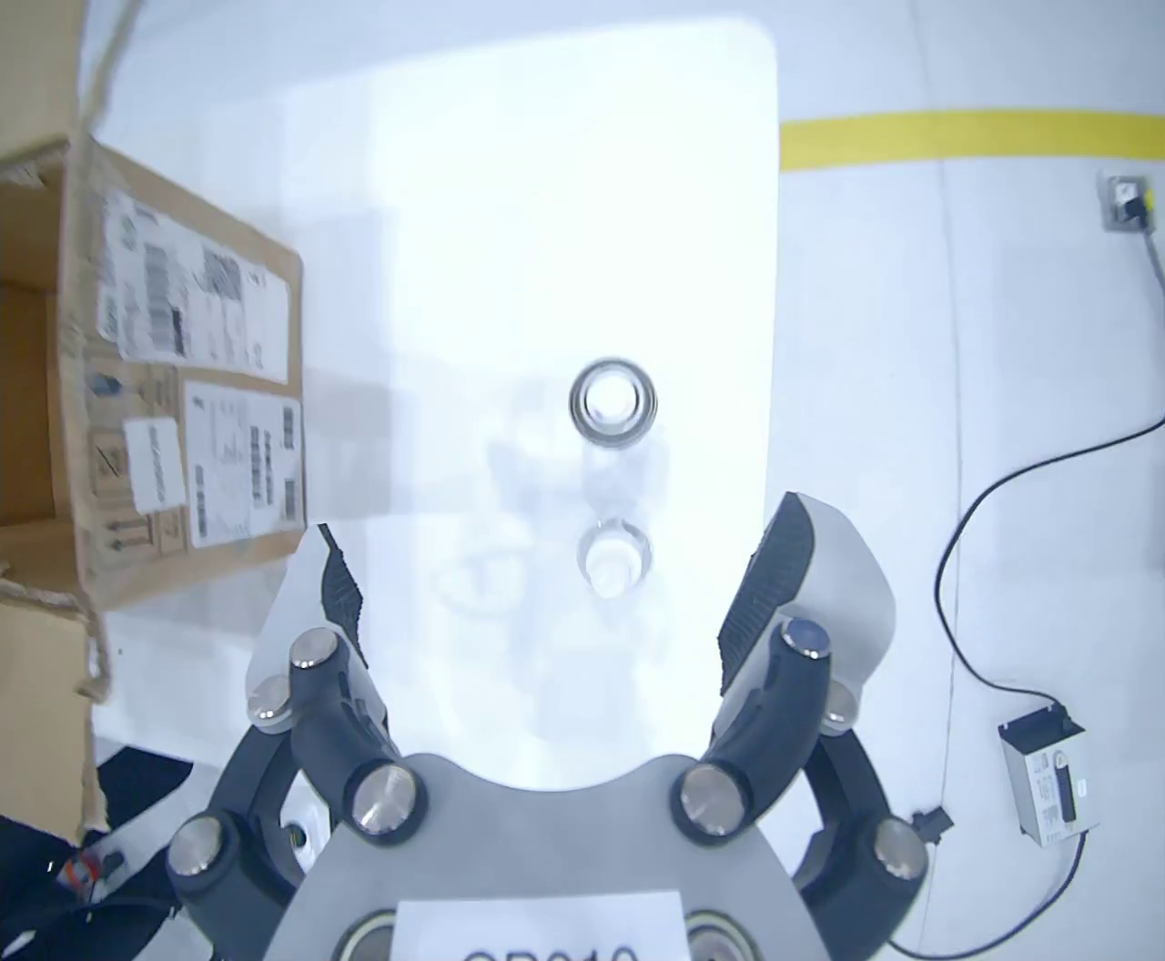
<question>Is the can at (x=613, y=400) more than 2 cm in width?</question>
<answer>yep</answer>
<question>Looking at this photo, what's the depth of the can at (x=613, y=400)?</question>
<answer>Depth: 20.6 cm.</answer>
